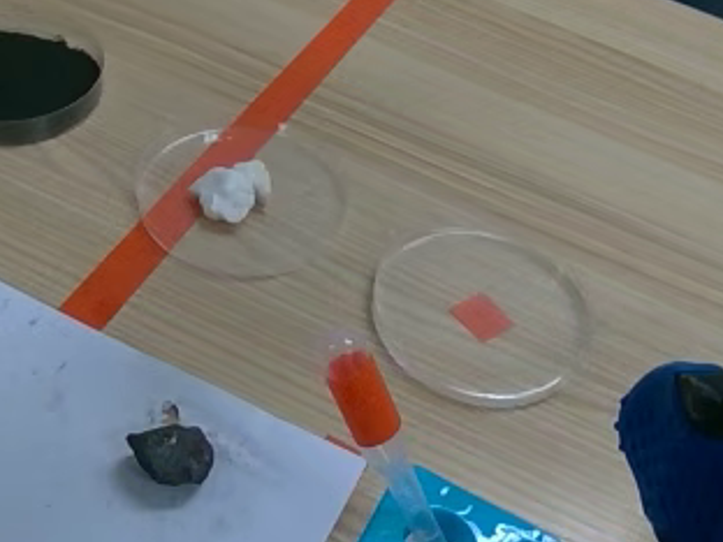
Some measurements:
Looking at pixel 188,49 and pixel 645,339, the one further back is pixel 188,49.
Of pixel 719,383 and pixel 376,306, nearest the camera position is pixel 719,383.
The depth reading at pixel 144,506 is three hundred two millimetres.
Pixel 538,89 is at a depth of four hundred ninety-four millimetres.
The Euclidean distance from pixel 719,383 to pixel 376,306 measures two hundred eighty millimetres.
